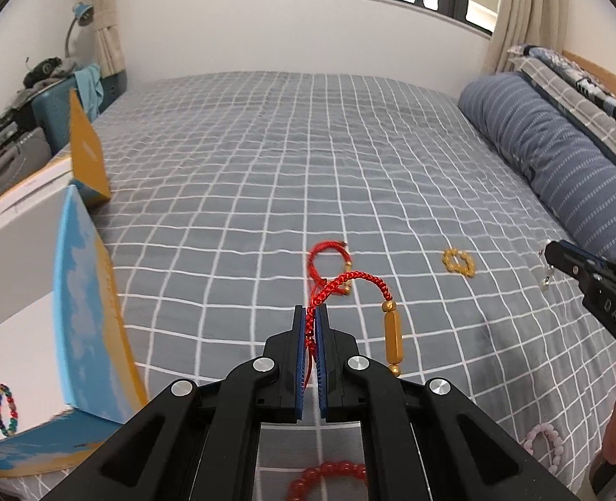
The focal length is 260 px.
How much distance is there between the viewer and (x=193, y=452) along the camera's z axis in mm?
47

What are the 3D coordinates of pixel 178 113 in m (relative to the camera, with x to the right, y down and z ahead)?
(-0.412, -0.436, 0.675)

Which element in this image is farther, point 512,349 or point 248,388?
point 512,349

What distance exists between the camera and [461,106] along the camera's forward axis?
0.796m

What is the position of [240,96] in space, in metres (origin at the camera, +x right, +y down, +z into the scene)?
(-0.223, -0.505, 0.730)

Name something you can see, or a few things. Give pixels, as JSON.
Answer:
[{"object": "white box", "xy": [18, 355]}, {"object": "red braided bracelet", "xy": [354, 275]}]

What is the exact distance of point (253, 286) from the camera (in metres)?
0.259

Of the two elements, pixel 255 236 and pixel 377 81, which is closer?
pixel 255 236

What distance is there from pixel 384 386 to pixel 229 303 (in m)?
0.205

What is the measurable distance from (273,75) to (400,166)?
0.708 m

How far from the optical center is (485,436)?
40mm

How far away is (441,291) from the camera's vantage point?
266 millimetres

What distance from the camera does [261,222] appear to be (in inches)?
13.11

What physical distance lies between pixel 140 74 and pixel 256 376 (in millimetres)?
1371

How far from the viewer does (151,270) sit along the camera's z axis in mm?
258

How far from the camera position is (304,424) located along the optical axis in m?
0.173

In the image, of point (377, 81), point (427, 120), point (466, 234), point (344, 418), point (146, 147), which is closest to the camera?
point (344, 418)

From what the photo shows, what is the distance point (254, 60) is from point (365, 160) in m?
0.778
